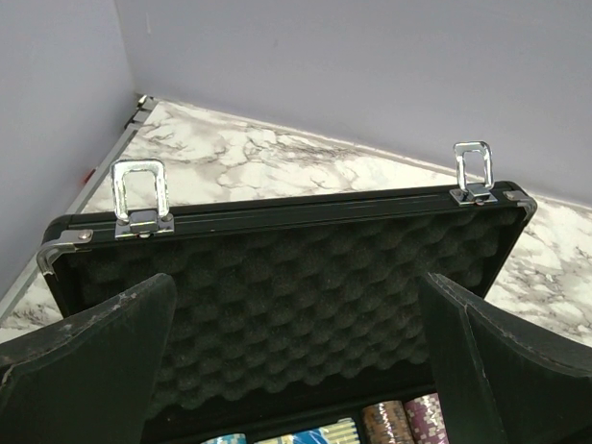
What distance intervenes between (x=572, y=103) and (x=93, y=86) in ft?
2.01

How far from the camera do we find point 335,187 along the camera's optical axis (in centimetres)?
57.7

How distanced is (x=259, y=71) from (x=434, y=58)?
0.24 metres

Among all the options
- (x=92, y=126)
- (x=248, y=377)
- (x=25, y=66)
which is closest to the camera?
(x=248, y=377)

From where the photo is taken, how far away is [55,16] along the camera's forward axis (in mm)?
453

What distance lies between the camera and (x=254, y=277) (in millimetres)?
266

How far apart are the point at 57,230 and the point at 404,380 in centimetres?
31.5

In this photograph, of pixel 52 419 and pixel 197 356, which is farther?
pixel 197 356

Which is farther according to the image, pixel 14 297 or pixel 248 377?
pixel 14 297

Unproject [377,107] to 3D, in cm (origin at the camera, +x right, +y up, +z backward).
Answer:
(11.5, 16.1, -58.2)

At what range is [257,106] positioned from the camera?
629 millimetres

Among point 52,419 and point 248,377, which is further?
point 248,377

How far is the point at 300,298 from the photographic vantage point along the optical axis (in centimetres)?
29.0

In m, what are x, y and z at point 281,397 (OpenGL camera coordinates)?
(-0.013, -0.154, -0.362)

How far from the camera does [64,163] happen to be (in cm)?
52.5

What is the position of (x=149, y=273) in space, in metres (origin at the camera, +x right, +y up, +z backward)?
(-0.083, -0.029, -0.242)

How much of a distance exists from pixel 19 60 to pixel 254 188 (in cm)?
27.8

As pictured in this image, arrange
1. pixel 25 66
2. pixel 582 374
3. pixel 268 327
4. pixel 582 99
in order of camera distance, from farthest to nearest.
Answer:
pixel 582 99 > pixel 25 66 > pixel 268 327 > pixel 582 374

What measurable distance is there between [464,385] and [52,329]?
100 mm

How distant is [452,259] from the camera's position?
30.5 centimetres

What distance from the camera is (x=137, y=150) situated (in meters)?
0.57

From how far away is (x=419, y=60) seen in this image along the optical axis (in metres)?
0.52

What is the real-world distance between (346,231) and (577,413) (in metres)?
0.20
